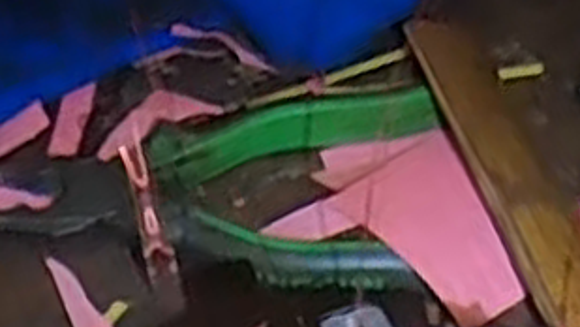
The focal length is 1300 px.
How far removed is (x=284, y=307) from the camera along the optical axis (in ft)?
1.545

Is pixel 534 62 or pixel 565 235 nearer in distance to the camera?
pixel 565 235

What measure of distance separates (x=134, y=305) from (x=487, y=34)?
0.196m

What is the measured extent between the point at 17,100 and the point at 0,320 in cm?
9.8

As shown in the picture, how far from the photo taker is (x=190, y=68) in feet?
1.821

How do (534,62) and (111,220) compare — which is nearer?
(111,220)

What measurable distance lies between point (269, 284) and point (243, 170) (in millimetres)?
64

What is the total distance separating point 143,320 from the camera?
0.472 m

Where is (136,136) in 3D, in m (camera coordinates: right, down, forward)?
(-0.060, -0.011, 0.503)

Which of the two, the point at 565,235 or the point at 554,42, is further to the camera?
the point at 554,42

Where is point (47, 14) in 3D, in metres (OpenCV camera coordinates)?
(-0.102, -0.063, 0.540)

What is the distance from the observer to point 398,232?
1.551 feet

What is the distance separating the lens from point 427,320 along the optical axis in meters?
0.465

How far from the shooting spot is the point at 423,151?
1.658ft

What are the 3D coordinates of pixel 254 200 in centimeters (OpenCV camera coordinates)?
(-1.4, 1.4, 50.8)

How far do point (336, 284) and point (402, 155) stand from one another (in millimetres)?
66

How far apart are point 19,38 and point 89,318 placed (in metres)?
0.132

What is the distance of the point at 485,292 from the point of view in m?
0.459

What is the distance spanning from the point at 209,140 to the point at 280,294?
72mm

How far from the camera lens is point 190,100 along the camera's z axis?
540 millimetres

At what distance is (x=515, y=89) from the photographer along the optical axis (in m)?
0.538
